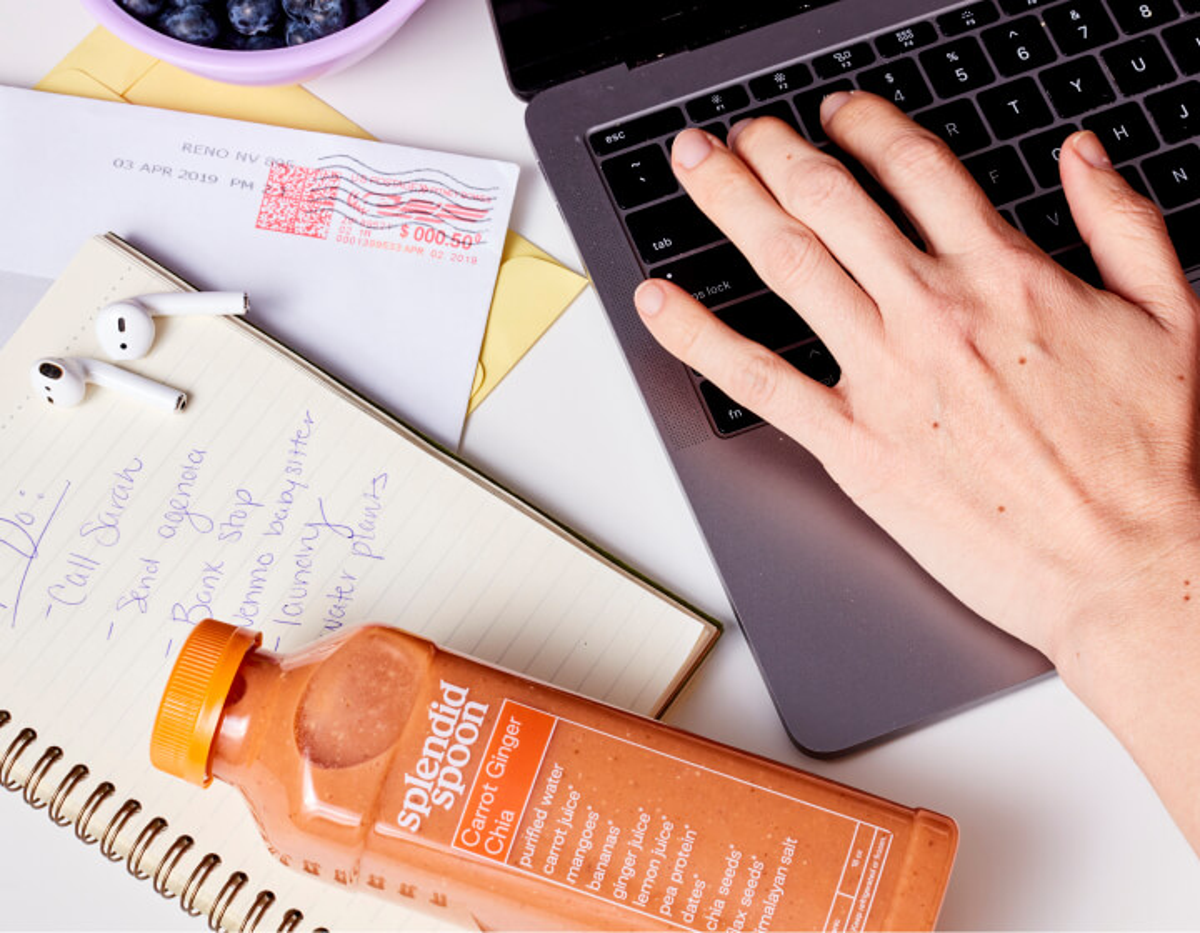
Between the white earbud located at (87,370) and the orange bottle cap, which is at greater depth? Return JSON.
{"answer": "white earbud"}
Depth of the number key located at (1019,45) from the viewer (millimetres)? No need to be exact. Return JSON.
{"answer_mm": 459}
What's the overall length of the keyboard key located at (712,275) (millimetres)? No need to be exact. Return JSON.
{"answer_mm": 29}
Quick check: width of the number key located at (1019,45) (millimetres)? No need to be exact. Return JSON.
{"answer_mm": 18}
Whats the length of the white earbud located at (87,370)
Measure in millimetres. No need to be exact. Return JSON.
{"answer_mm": 41}
